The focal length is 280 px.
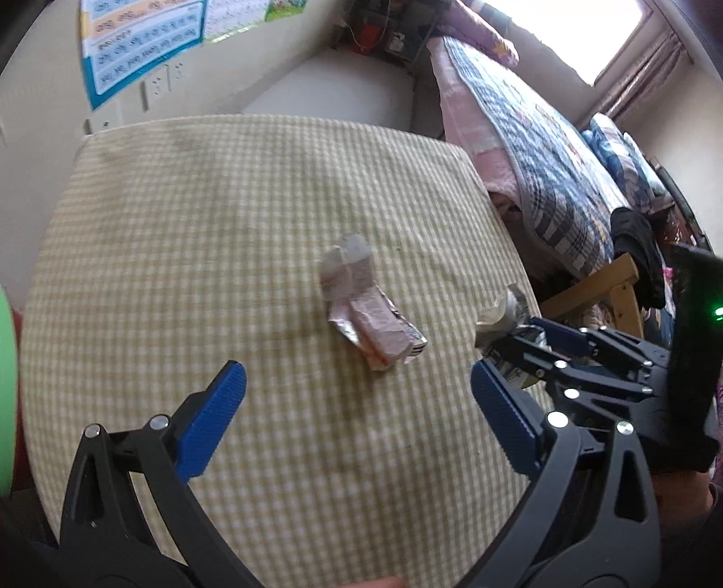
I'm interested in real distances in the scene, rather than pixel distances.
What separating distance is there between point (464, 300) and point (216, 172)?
26.2 cm

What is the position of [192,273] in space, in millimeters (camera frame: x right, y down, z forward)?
(-122, -8, 177)

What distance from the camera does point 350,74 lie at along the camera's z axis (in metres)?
1.35

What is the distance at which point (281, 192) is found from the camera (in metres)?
0.23

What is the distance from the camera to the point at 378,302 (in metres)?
0.19

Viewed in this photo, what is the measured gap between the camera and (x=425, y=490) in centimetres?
16.2

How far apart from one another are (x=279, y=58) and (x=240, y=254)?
52.75 inches

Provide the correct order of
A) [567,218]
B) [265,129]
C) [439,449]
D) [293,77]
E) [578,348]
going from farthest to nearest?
[293,77] > [567,218] > [265,129] > [439,449] > [578,348]

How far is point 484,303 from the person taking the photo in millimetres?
256

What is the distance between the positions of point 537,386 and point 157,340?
0.34 m

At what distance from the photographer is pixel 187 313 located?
0.16 m

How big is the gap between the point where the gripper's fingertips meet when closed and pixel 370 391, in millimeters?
69

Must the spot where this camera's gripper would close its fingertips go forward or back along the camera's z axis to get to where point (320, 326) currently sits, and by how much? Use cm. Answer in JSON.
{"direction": "forward", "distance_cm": 6.4}

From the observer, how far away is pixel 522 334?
0.16m

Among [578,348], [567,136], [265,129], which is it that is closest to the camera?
[578,348]

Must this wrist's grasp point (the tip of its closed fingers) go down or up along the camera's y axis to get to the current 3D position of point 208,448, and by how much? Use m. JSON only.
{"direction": "down", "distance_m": 0.020}

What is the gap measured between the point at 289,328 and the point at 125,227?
169mm

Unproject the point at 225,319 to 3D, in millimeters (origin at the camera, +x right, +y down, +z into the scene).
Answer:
(-92, 24, 173)

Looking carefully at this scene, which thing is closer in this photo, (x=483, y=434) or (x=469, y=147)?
(x=483, y=434)

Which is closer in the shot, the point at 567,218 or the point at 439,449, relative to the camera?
the point at 439,449

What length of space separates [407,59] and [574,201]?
6.653ft

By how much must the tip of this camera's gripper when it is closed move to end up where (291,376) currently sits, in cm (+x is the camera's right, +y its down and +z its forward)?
(-4.5, 2.6, 4.2)

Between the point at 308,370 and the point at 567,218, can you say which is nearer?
the point at 308,370

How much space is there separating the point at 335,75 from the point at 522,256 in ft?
4.91

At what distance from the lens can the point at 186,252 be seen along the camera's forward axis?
181 mm

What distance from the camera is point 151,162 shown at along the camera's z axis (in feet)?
0.65

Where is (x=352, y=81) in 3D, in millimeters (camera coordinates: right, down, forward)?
(-42, -1177, 1307)
